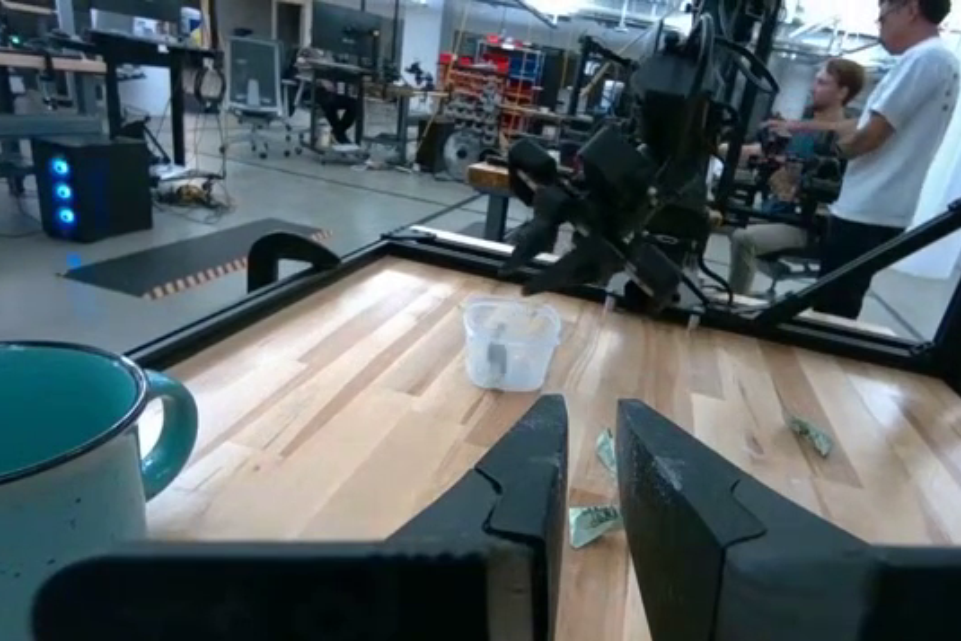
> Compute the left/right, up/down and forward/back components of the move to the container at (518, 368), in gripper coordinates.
Left 3.5 cm, down 14.5 cm, forward 35.8 cm
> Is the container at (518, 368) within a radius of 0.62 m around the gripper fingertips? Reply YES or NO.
YES
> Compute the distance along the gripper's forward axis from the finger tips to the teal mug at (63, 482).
About 8.2 cm
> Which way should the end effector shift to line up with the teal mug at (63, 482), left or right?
Left
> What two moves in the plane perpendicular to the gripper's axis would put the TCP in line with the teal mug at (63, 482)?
Left 18.7 cm, down 6.9 cm
